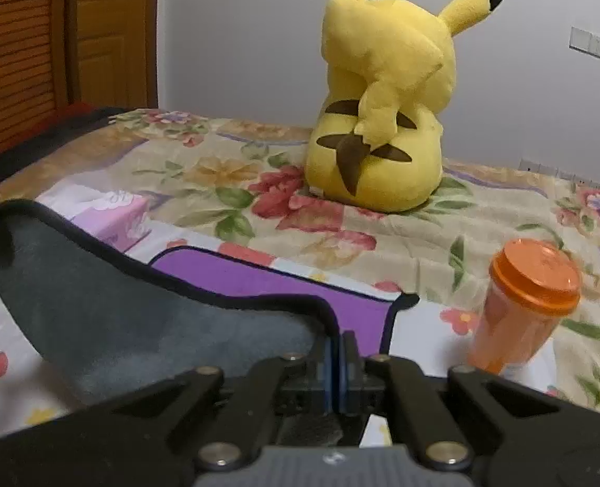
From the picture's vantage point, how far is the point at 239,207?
0.626m

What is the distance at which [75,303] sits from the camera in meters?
0.198

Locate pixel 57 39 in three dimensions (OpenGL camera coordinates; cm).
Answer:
(-62.6, 51.0, -73.4)

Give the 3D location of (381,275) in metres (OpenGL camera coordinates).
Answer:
(0.105, -0.041, -0.491)

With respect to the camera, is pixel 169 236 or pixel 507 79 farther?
pixel 507 79

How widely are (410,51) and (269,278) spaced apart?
1.216 feet

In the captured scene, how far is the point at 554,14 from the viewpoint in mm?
1055

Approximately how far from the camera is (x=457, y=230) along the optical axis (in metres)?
0.590

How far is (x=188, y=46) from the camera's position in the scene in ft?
5.587

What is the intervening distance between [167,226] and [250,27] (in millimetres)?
1400

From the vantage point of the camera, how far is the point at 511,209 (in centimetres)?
65.6

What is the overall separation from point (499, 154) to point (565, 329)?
125.0 cm

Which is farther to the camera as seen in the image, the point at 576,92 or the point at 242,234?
the point at 576,92

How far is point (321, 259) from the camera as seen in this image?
1.693ft

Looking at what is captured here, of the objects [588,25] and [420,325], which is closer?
[420,325]

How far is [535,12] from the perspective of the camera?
1.085m

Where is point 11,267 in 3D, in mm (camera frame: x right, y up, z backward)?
(-186, -14, -197)

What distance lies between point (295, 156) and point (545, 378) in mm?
642

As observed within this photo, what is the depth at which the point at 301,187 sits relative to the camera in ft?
2.342

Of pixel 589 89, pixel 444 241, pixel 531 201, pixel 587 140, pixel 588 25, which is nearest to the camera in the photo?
pixel 444 241

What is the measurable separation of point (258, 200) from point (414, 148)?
26.9 cm

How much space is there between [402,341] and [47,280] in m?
0.318

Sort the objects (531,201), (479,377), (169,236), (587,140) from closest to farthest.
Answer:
(479,377)
(169,236)
(531,201)
(587,140)
